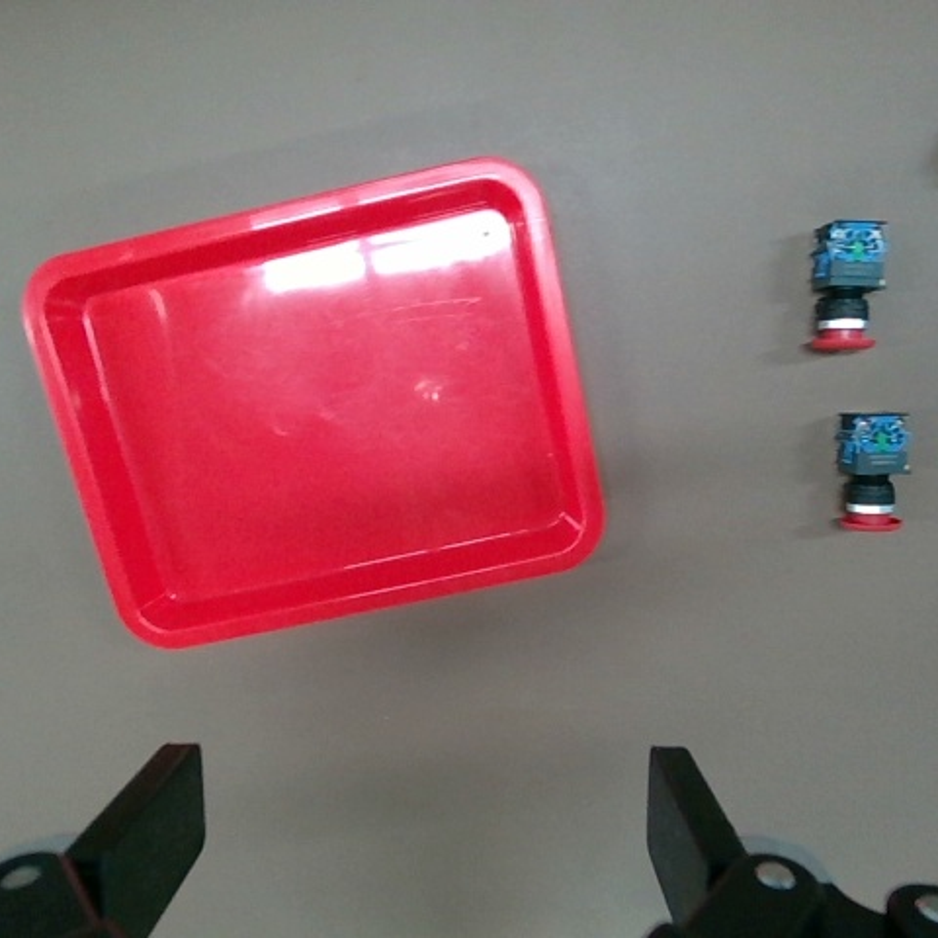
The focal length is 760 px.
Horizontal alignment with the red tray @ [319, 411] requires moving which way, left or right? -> left
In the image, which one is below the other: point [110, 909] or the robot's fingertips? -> Point [110, 909].
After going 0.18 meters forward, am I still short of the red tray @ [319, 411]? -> Yes.
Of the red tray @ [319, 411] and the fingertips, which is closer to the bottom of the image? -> The fingertips.
